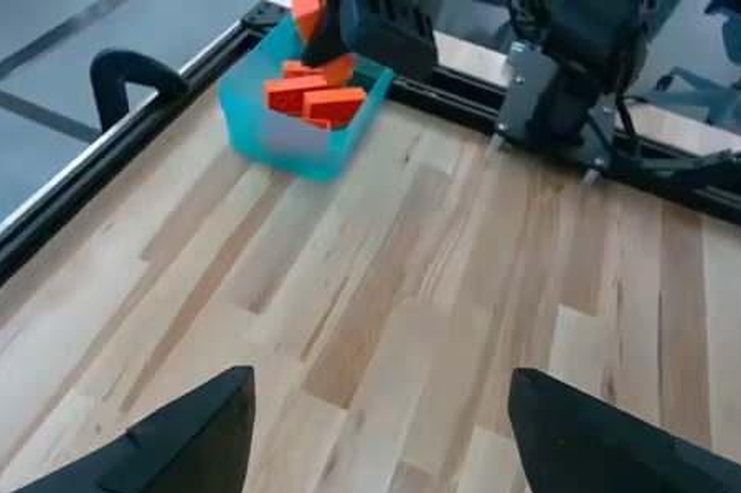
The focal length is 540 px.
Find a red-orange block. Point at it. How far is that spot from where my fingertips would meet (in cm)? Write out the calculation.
Where the fingertips would meet: pixel (393, 395), depth: about 11.0 cm
Red-orange block: pixel (330, 104), depth: about 53.0 cm
Forward = object depth - fingertip depth = 53.0 - 11.0 = 42.0 cm
Right of the fingertips: about -2.3 cm
Down from the fingertips: about -21.5 cm
Straight-line distance = sqrt(forward^2 + right^2 + down^2) = sqrt(42.0^2 + (-2.3)^2 + (-21.5)^2) = 47.2 cm
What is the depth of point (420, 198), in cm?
51.6
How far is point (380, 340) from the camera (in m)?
0.415
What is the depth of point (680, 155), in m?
0.585
